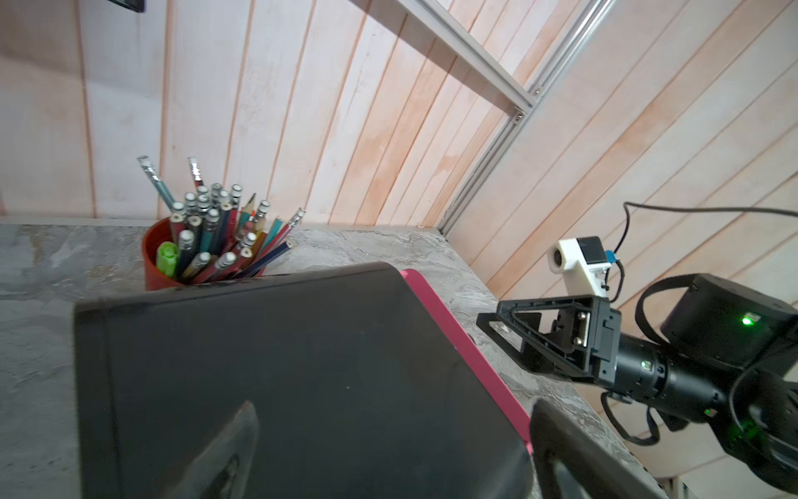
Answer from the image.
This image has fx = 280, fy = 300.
Side offset from my fingertips to the red cup? Use millimeters. -> left 176 mm
fingertips to the red cup, forward component along the tool axis only? Use millimeters. -> approx. 121 mm
